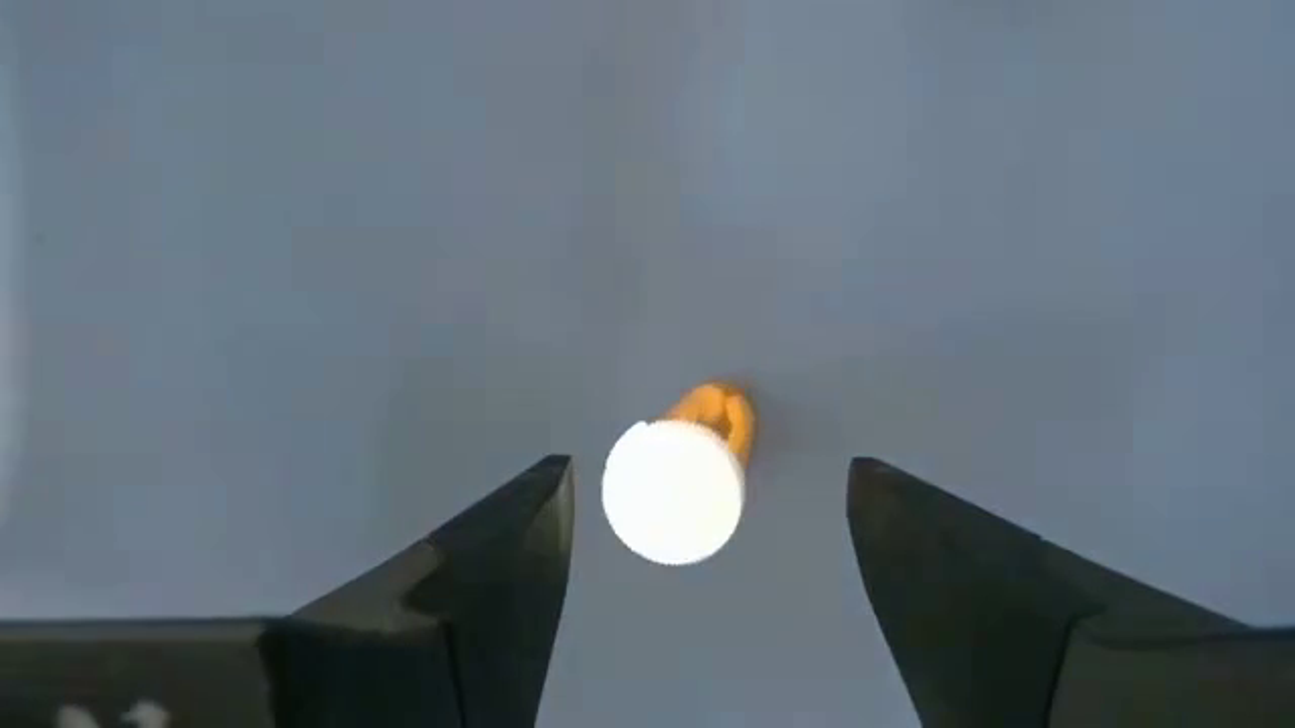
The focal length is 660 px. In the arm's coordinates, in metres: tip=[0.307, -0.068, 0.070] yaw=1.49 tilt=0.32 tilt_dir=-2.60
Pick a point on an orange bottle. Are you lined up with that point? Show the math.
Orange bottle: at (678, 482)
Spot straight below the gripper: (716, 478)
Offset right in the picture ≈ -0.007 m
Offset up in the picture ≈ -0.002 m
Picture right, in the arm's axes = (cos(yaw), sin(yaw)) = (cos(1.49), sin(1.49)) = (0.081, 0.997)
Picture up, in the arm's axes = (-sin(yaw), cos(yaw)) = (-0.997, 0.081)
Move = offset right * picture right + offset up * picture up = -0.007 * (0.081, 0.997) + (-0.002) * (-0.997, 0.081) = (0.001, -0.007) m
New position = tip + move = (0.307, -0.068) + (0.001, -0.007) = (0.308, -0.075) m
Length of the move = sqrt(0.001^2 + (-0.007)^2) = 0.007 m
Lined up (within 0.02 m)? 0.007 < 0.02, so yes
